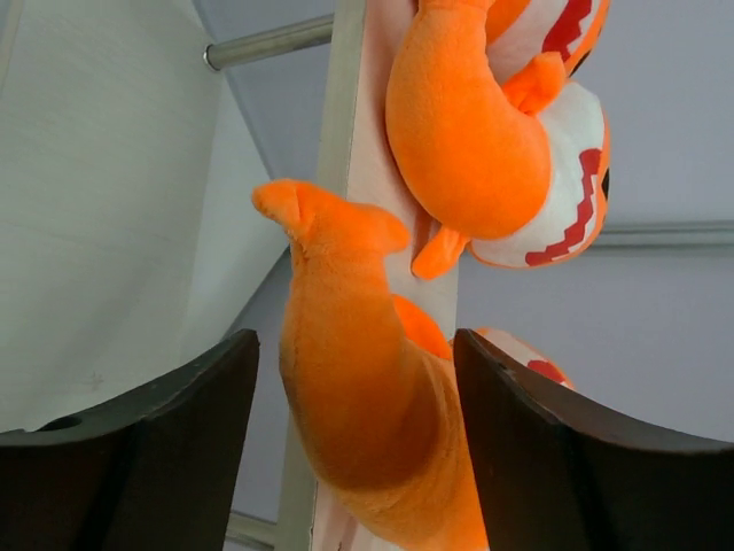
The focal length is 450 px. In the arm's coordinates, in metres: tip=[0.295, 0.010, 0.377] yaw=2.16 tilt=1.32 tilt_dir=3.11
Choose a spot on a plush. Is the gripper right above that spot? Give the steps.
Plush: at (500, 149)
Going straight down, the gripper lands at: (355, 340)
Error right in the image: about 0.071 m
Error up in the image: about 0.080 m
Image right, in the arm's axes = (cos(yaw), sin(yaw)) = (cos(2.16), sin(2.16)) = (-0.556, 0.831)
Image up, in the arm's axes = (-sin(yaw), cos(yaw)) = (-0.831, -0.556)
Move = error right * image right + error up * image up = 0.071 * (-0.556, 0.831) + 0.080 * (-0.831, -0.556) = (-0.106, 0.015) m
Target = tip + move = (0.295, 0.010) + (-0.106, 0.015) = (0.189, 0.025) m
Distance to move = sqrt((-0.106)^2 + 0.015^2) = 0.107 m
Lined up (within 0.02 m)? 0.107 >= 0.02, so no
